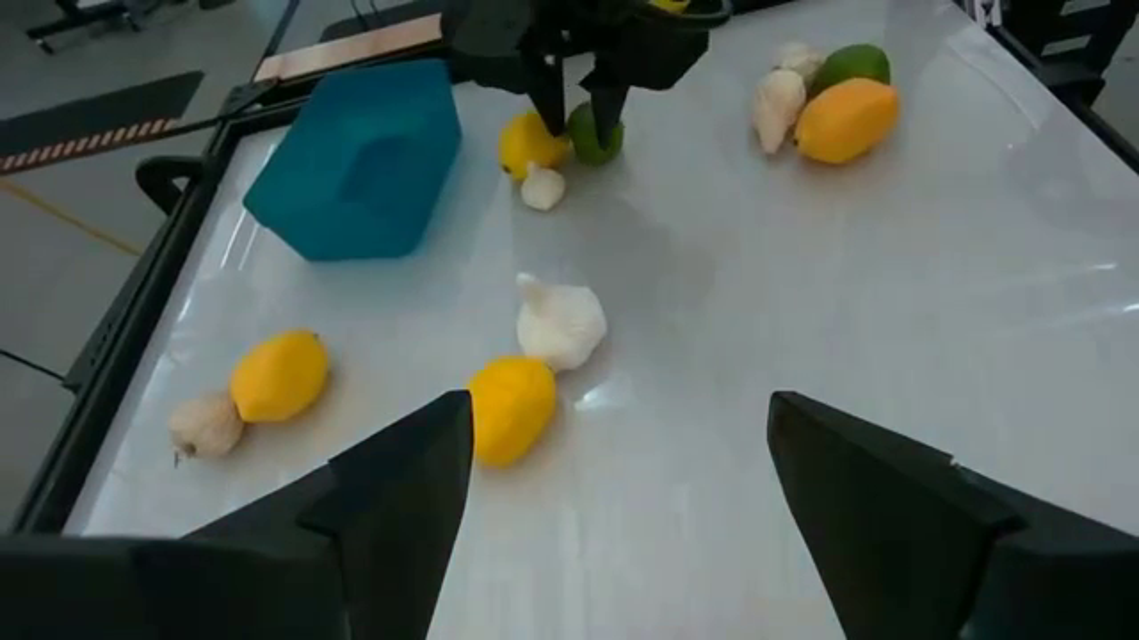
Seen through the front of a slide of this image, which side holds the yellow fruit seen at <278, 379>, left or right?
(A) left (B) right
A
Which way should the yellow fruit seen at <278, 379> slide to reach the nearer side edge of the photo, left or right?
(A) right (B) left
B
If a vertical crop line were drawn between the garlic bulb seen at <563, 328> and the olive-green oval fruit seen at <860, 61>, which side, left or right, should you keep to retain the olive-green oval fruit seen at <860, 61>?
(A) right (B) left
A
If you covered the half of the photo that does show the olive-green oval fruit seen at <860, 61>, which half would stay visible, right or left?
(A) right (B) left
B
